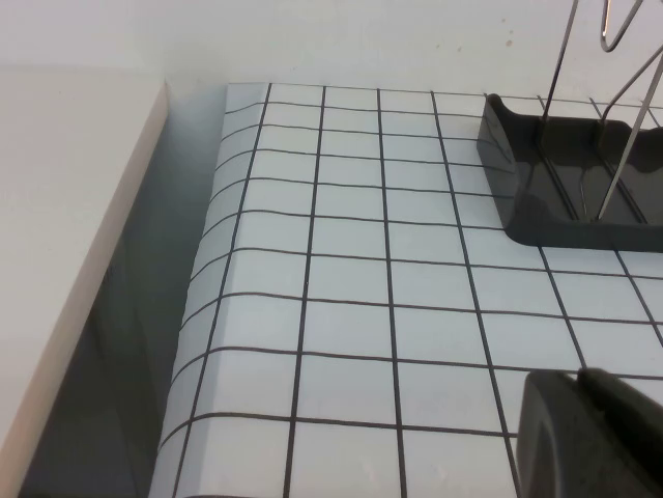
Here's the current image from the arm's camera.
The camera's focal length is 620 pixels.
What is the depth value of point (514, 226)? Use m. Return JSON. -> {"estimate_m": 0.419}
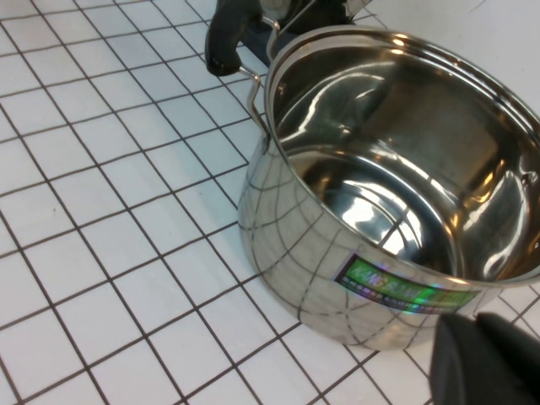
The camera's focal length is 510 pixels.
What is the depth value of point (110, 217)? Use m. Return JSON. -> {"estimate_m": 0.393}
